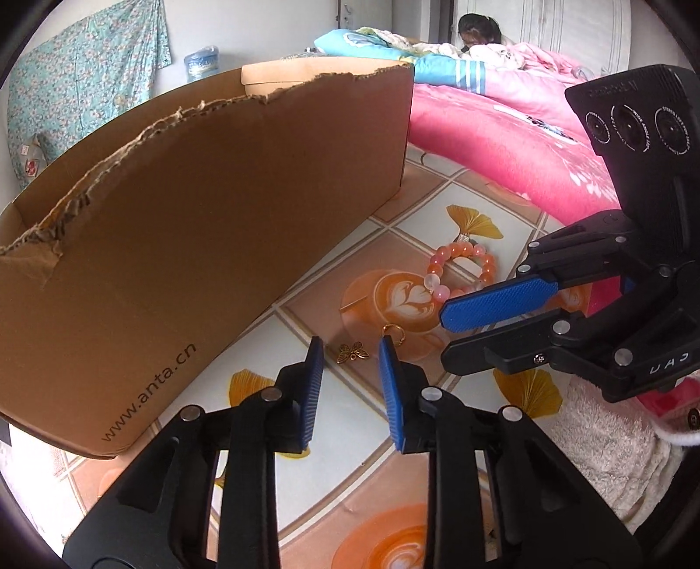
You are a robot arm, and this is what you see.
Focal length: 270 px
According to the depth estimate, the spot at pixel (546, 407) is 0.106 m from the camera.
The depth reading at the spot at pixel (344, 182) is 0.149 m.
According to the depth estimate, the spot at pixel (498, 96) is 0.484 m from the camera.
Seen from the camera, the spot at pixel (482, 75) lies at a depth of 0.461 m.
